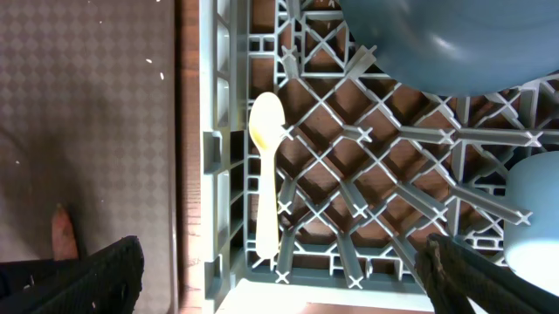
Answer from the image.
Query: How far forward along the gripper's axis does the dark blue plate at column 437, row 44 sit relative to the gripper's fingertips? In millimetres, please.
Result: 117mm
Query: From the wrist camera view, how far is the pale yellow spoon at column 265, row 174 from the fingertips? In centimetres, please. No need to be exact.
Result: 17cm
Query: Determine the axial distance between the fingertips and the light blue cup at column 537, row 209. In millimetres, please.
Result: 86mm
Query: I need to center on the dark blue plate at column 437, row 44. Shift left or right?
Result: right
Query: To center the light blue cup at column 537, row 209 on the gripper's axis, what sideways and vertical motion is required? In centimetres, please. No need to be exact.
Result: right 17cm / down 4cm
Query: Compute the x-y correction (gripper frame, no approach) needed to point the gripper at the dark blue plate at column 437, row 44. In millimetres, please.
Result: right 99mm / up 62mm
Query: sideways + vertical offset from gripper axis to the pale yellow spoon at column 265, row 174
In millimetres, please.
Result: left 11mm / down 55mm
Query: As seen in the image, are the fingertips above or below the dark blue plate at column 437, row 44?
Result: below
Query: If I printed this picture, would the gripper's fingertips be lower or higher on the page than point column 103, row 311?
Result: higher
